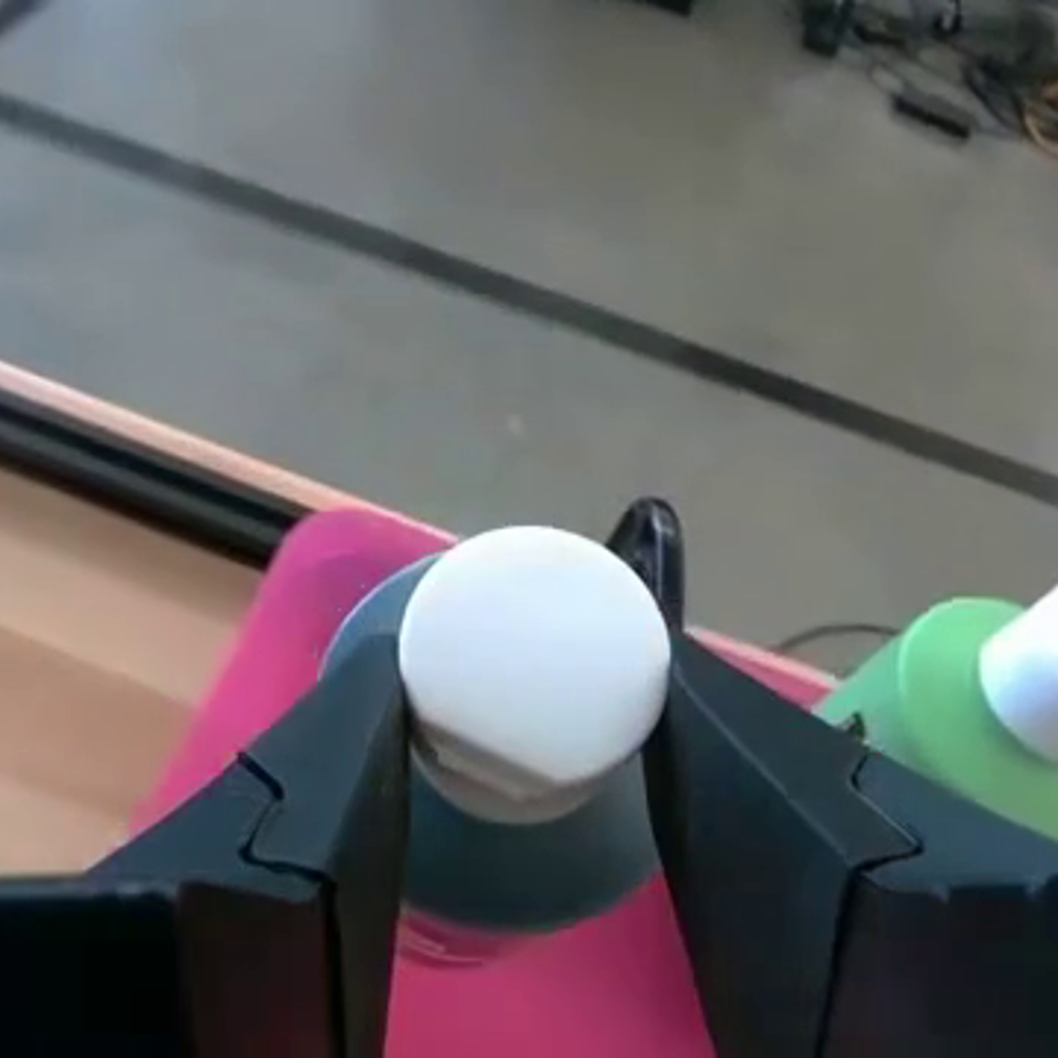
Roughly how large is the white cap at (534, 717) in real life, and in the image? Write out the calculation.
True size: about 3.0 cm
Endpoints: (534, 527), (534, 821)
Apparent size = 821 - 527 = 294 px
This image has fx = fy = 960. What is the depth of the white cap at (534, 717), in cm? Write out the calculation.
Distance from the camera = focal length * true size / apparent size = 960 * 3.0 / 294 = 9.8 cm
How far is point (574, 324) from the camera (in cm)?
164.2
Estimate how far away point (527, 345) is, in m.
1.597
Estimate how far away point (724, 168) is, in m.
1.960
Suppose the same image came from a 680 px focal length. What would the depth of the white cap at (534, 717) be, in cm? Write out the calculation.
Distance from the camera = focal length * true size / apparent size = 680 * 3.0 / 294 = 6.9 cm
